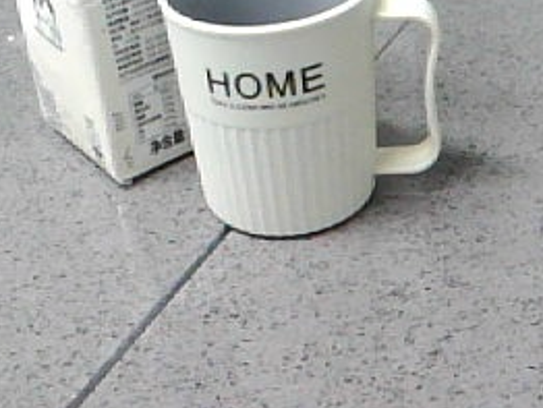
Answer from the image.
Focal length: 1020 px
Please estimate how far the surface at (278, 255) lies from the cup near (287, 88). No need to be exact.
=> About 74 millimeters.
Please estimate how far the surface at (417, 305) lies from the surface at (519, 32). No need to be exact.
=> About 227 millimeters.
Please estimate how far the surface at (108, 212) lies from the surface at (79, 330). No need to be exact.
=> About 77 millimeters.
Please estimate how far the surface at (226, 239) lies from the surface at (7, 141). No need to be exact.
=> About 147 millimeters.
is the cup near (287, 88) closer than 200 millimeters to the camera
Reply YES or NO.
=> NO.
